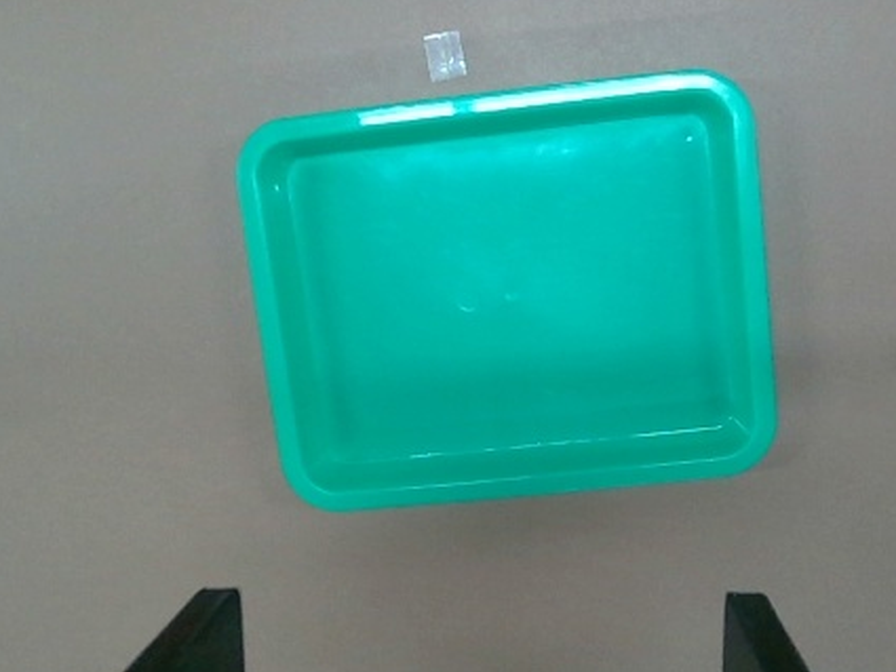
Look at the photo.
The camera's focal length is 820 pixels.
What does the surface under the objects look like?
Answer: It is a plain, flat, greyish-brown surface.
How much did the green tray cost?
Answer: Can't tell from the photo.
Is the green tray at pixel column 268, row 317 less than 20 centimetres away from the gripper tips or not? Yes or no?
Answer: no
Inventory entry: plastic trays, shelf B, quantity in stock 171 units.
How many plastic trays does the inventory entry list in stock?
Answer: 171 units
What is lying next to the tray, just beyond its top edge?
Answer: A small, clear, shiny piece
